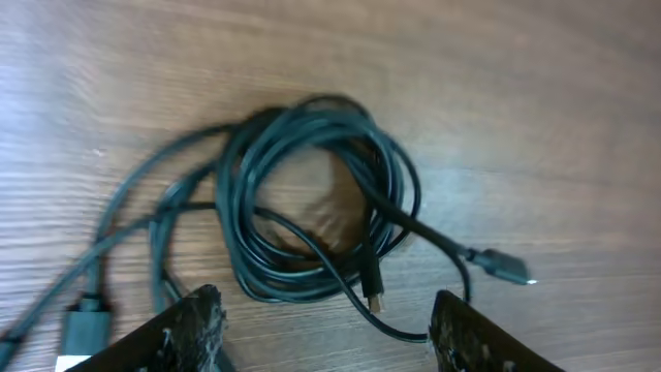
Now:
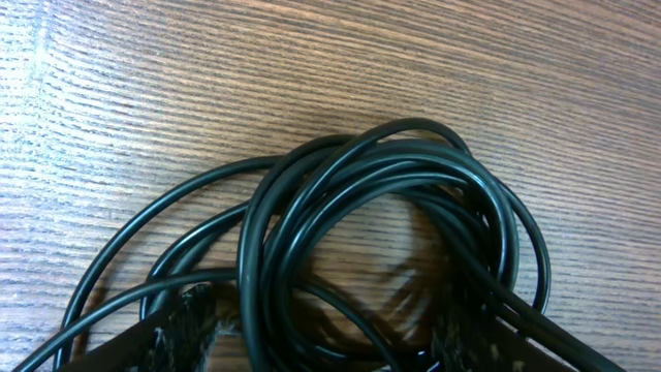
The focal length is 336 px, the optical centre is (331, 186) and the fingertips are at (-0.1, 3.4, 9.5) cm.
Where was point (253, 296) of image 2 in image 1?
[229, 213]
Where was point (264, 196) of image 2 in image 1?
[229, 148]
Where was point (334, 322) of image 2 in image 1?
[280, 239]
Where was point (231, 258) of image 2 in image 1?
[208, 197]
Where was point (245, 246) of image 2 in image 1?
[220, 179]
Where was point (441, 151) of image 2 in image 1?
[348, 114]
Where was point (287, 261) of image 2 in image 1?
[250, 189]
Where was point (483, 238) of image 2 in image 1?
[378, 173]
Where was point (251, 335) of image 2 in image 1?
[230, 238]
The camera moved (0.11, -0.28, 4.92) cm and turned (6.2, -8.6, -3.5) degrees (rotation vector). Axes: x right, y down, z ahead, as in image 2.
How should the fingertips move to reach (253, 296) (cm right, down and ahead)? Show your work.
Match in image 1: (229, 213)
Lens distortion: small
Corrected for the turn = (229, 213) rotated by (-6.2, 8.6, 3.5) degrees = (279, 244)
Parallax in y = 244 - 296 = -52 px
Pixels from centre = 244 - 186 = 58 px
Depth = (focal length · move down - pixels from centre · move ahead) / parallax = (336 · (-0.28) - 58 · 4.92) / (-52) = (-94.08 - 285.36) / (-52) = -379.44 / (-52) = 7.3 cm
Right of the camera = (x - centre x) · depth / focal length = (253 - 331) · 7.3 / 336 = -1.7 cm
Down from the camera = (y - centre y) · depth / focal length = (296 - 186) · 7.3 / 336 = 2.4 cm
From the fingertips = (right, down, depth) - fingertips = (-1.7, 2.4, 7.3) - (-0.1, 3.4, 9.5) = (-1.6, -1.0, -2.2) cm
Would the fingertips close on that exact spot? no
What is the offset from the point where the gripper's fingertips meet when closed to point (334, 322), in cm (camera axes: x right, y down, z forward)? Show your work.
Match in image 1: (280, 239)
Lens distortion: small
Corrected for the turn = (280, 239) rotated by (-6.2, 8.6, 3.5) degrees = (326, 274)
Parallax in y = 274 - 322 = -48 px
Pixels from centre = 274 - 186 = 88 px
Depth = (focal length · move down - pixels from centre · move ahead) / parallax = (336 · (-0.28) - 88 · 4.92) / (-48) = (-94.08 - 432.96) / (-48) = -527.04 / (-48) = 11.0 cm
Right of the camera = (x - centre x) · depth / focal length = (334 - 331) · 11.0 / 336 = 0.1 cm
Down from the camera = (y - centre y) · depth / focal length = (322 - 186) · 11.0 / 336 = 4.5 cm
From the fingertips = (right, down, depth) - fingertips = (0.1, 4.5, 11.0) - (-0.1, 3.4, 9.5) = (0.2, 1.1, 1.5) cm
Would the fingertips close on that exact spot? maybe
